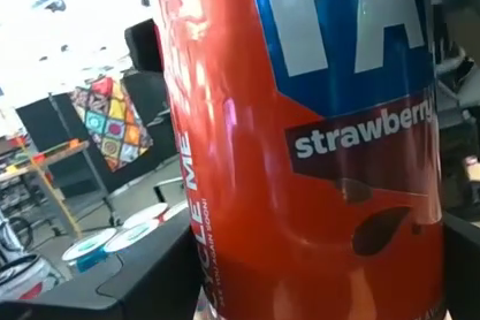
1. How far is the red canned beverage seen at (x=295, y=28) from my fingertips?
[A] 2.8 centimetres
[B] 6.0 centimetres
B
